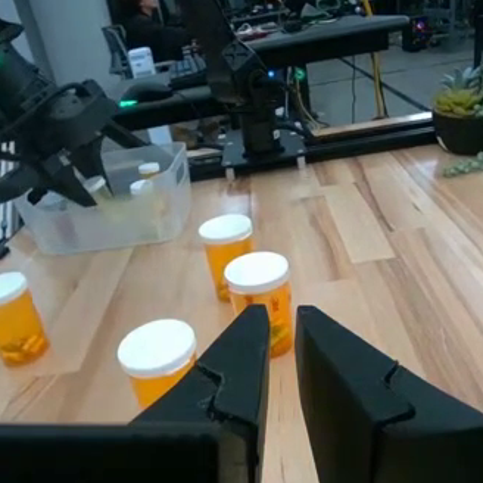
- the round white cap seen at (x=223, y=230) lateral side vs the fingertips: left
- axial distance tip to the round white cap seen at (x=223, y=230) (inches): 11
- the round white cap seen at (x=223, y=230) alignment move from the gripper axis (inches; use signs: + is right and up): (-1, -3)
